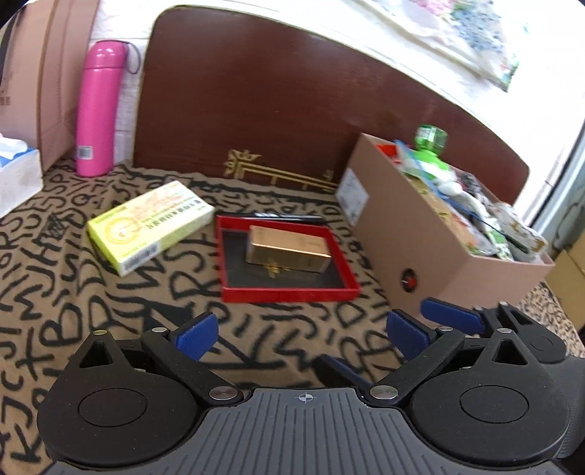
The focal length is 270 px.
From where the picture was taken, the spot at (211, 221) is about 29.8 centimetres away.
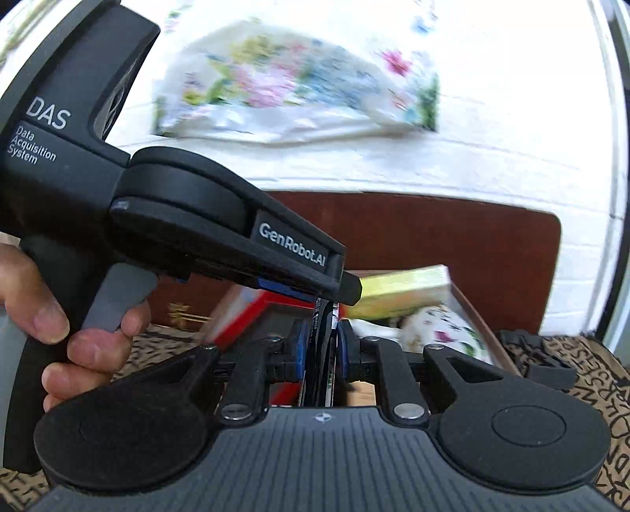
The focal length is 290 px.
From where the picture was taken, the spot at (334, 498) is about 3.4 centimetres away.
